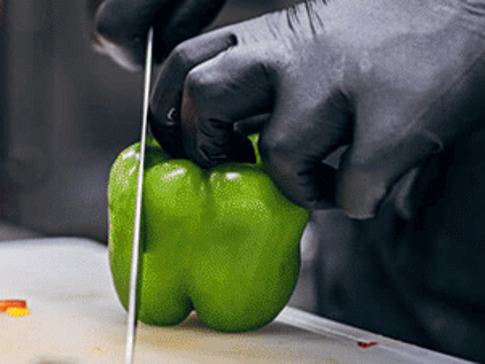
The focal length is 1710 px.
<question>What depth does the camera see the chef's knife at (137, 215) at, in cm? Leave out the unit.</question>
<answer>75.5</answer>
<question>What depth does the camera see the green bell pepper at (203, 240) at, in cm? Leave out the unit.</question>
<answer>77.5</answer>
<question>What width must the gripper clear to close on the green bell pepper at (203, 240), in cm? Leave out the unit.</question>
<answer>9.3</answer>
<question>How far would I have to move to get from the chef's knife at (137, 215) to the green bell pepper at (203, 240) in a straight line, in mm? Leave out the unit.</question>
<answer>38</answer>
